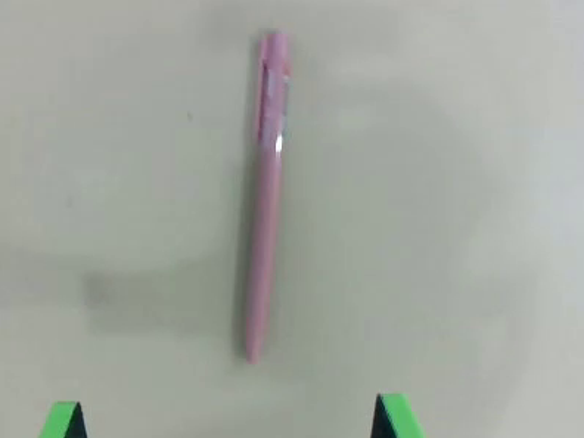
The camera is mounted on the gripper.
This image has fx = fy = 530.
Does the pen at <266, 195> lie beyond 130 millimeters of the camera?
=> Yes.
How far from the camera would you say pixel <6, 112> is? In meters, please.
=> 0.194 meters.
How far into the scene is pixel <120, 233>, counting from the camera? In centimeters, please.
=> 21.4 centimeters.
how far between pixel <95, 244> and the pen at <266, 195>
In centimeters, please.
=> 7.4 centimeters.
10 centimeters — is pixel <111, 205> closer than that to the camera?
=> No.
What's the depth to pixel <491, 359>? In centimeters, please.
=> 26.6 centimeters.
